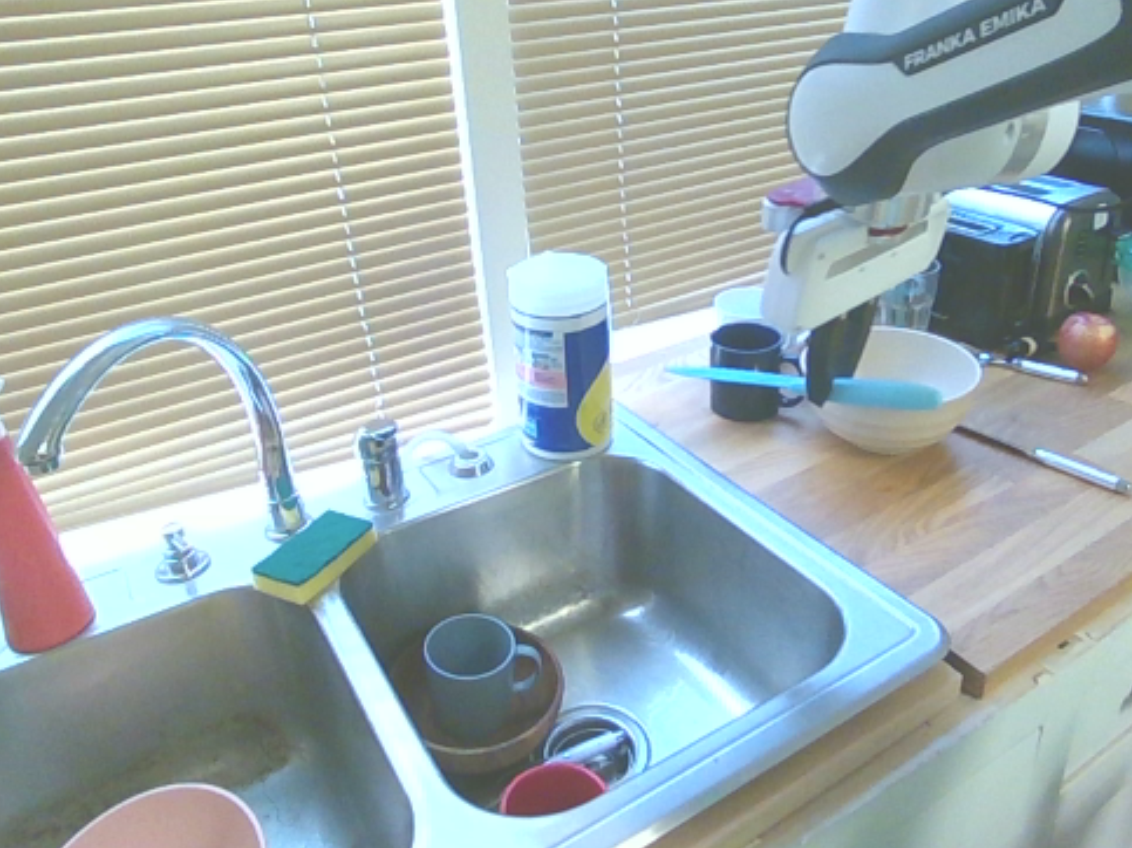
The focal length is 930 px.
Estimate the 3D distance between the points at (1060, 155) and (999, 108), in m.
0.151
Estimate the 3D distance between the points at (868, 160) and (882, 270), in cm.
22.6
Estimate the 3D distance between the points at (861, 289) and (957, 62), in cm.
27.5
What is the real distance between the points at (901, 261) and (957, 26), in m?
0.304
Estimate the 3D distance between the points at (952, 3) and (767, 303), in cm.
23.1
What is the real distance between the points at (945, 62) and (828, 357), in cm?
32.5
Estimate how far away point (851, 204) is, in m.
0.557
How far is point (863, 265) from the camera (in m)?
0.703
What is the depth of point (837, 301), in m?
0.698
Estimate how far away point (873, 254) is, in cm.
70.7
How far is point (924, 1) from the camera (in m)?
0.590
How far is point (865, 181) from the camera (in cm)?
52.8
